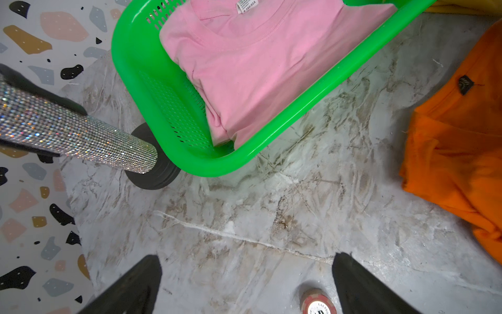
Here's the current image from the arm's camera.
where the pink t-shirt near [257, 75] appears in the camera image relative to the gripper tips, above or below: Above
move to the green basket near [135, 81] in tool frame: Left: 5.6 in, up: 2.9 in and forward: 7.0 in
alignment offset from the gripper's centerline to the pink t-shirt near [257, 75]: Right: 0.6 in and up: 3.0 in
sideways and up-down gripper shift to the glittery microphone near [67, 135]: Left: 5.5 in and up: 1.7 in
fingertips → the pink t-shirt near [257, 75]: 9.4 in
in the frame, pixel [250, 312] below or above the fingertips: Below
